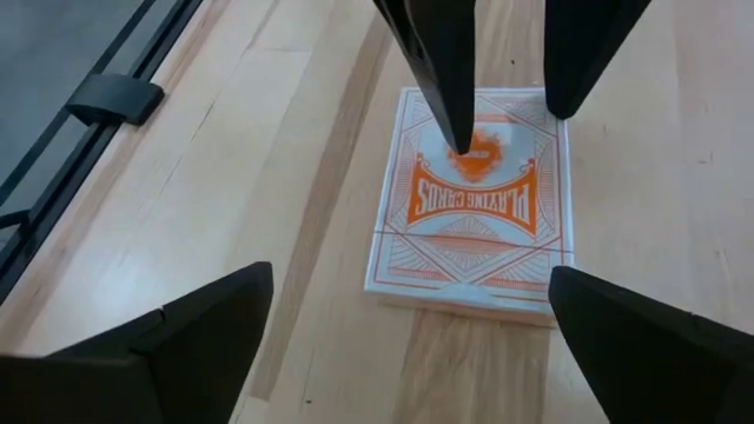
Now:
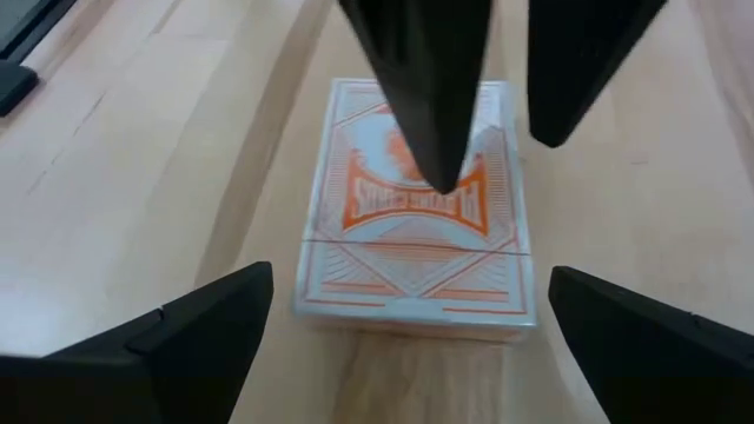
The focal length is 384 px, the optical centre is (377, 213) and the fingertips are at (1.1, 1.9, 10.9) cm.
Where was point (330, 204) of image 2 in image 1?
[397, 201]
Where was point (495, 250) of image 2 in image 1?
[541, 246]
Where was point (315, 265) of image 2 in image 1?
[383, 253]
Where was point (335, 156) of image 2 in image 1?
[402, 159]
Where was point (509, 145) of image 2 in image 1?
[561, 150]
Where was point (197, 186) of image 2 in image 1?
[289, 182]
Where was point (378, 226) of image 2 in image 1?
[438, 222]
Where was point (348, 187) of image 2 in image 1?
[413, 186]
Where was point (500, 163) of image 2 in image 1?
[551, 167]
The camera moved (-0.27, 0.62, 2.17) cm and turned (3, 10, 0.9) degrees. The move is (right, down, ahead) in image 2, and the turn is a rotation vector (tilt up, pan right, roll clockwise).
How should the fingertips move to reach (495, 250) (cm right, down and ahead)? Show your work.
In image 1: (541, 246)
Lens distortion: small
Corrected for the turn = (541, 246) rotated by (-3, -10, -0.9) degrees = (468, 262)
Parallax in x = 468 - 495 = -27 px
Pixels from centre = 468 - 377 = 91 px
Depth = (focal length * move right - pixels from centre * move ahead) / parallax = (384 * (-0.27) - 91 * 2.17) / (-27) = (-103.68 - 197.47) / (-27) = -301.15 / (-27) = 11.2 cm
Right of the camera = (x - centre x) * depth / focal length = (495 - 377) * 11.2 / 384 = 3.4 cm
Down from the camera = (y - centre y) * depth / focal length = (250 - 213) * 11.2 / 384 = 1.1 cm
From the fingertips = (right, down, depth) - fingertips = (3.4, 1.1, 11.2) - (1.1, 1.9, 10.9) = (2.3, -0.8, 0.3) cm
Between the fingers? maybe
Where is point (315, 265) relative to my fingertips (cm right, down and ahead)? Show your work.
In image 1: (383, 253)
Lens distortion: small
Corrected for the turn = (383, 253) rotated by (-3, -10, -0.9) degrees = (316, 275)
Parallax in y = 275 - 265 = 10 px
Pixels from centre = 275 - 213 = 62 px
Depth = (focal length * move down - pixels from centre * move ahead) / parallax = (384 * 0.62 - 62 * 2.17) / 10 = (238.08 - 134.54) / 10 = 103.54 / 10 = 10.4 cm
Right of the camera = (x - centre x) * depth / focal length = (315 - 377) * 10.4 / 384 = -1.7 cm
Down from the camera = (y - centre y) * depth / focal length = (265 - 213) * 10.4 / 384 = 1.4 cm
From the fingertips = (right, down, depth) - fingertips = (-1.7, 1.4, 10.4) - (1.1, 1.9, 10.9) = (-2.8, -0.5, -0.5) cm
Between the fingers? maybe
